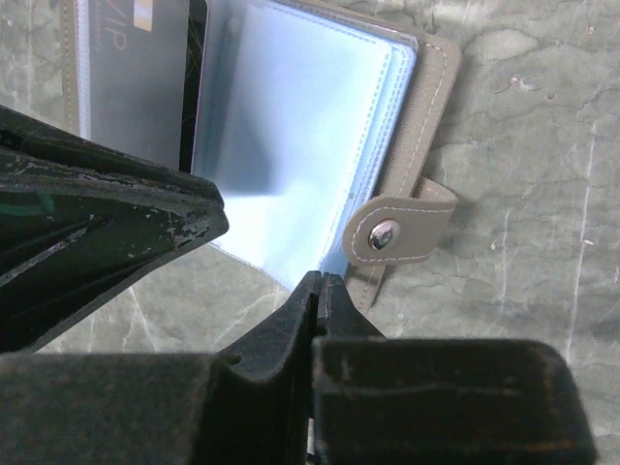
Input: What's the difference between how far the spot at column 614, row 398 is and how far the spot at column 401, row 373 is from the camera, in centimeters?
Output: 10.5 cm
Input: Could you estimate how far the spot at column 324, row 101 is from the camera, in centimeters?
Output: 13.9 cm
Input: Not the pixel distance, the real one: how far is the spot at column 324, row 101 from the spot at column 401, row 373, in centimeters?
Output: 12.0 cm
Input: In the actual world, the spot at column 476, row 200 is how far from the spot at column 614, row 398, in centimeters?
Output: 8.6 cm
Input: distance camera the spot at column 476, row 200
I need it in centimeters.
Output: 13.6 cm
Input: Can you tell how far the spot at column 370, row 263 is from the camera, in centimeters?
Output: 13.7 cm
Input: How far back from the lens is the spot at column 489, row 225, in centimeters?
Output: 13.7 cm
